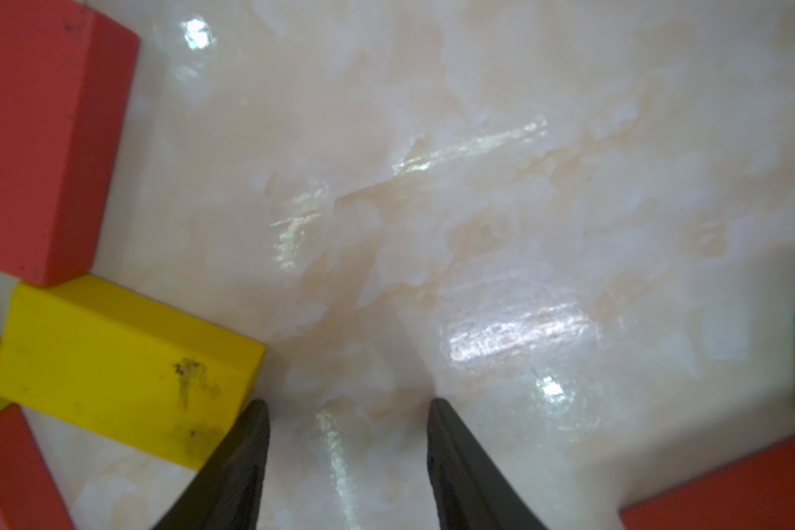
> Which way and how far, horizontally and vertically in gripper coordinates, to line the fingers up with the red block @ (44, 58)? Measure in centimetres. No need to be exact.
left 7 centimetres; up 9 centimetres
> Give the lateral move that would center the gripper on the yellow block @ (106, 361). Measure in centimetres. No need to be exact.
left 6 centimetres
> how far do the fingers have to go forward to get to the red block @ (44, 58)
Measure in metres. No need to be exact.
0.02 metres
